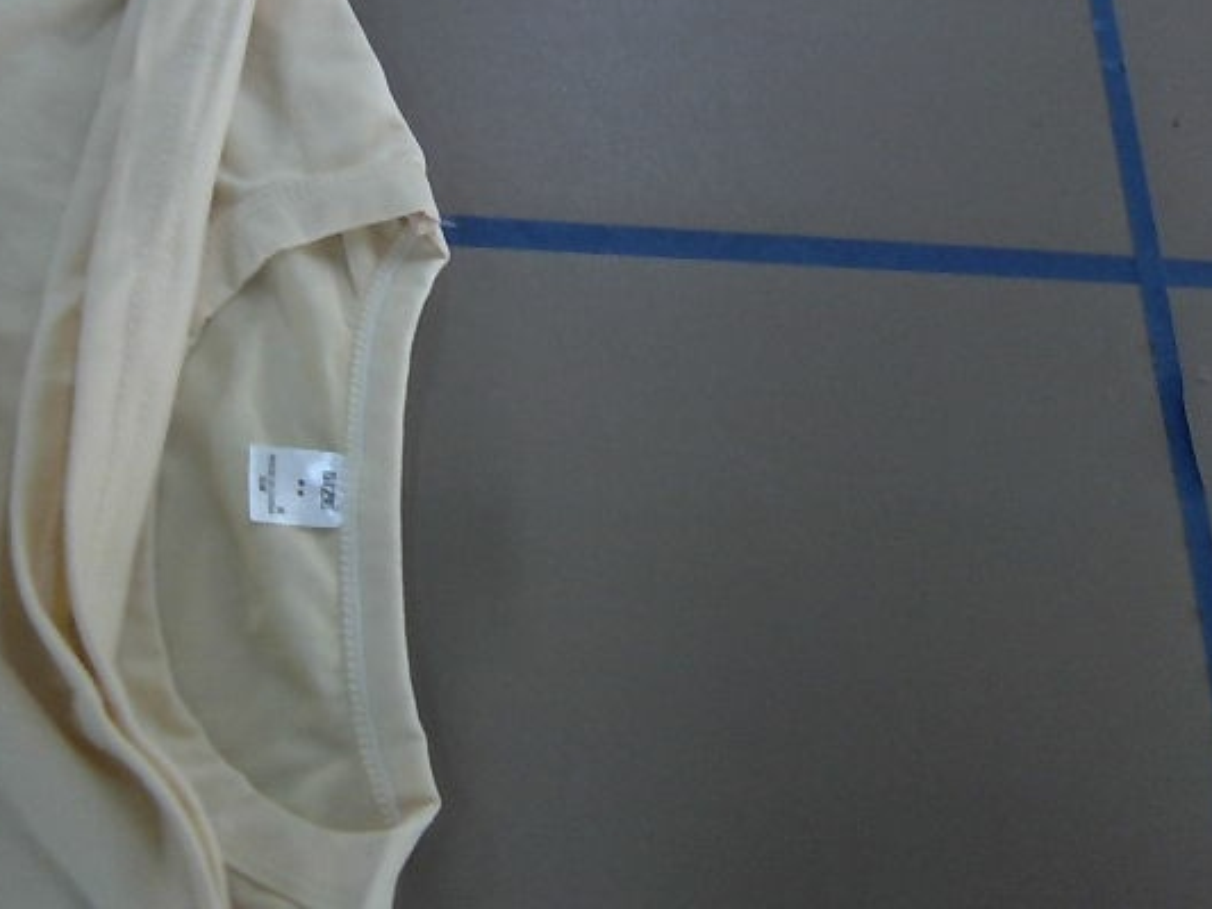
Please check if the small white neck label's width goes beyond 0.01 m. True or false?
True.
